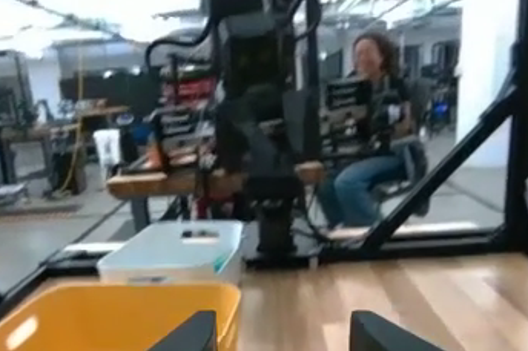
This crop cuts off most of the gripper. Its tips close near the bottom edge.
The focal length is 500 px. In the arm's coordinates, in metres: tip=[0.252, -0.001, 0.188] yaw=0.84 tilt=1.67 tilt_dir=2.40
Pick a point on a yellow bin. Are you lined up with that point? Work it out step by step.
Yellow bin: at (120, 321)
Spot straight below the gripper: below the picture
Error right in the picture ≈ -0.149 m
Error up in the picture ≈ 0.378 m
Picture right, in the arm's axes = (cos(yaw), sin(yaw)) = (cos(0.84), sin(0.84)) = (0.667, 0.745)
Picture up, in the arm's axes = (-sin(yaw), cos(yaw)) = (-0.745, 0.667)
Move = error right * picture right + error up * picture up = -0.149 * (0.667, 0.745) + 0.378 * (-0.745, 0.667) = (-0.381, 0.141) m
Target = tip + move = (0.252, -0.001) + (-0.381, 0.141) = (-0.129, 0.140) m
Distance to move = sqrt((-0.381)^2 + 0.141^2) = 0.406 m
Lined up (within 0.02 m)? 0.406 >= 0.02, so no
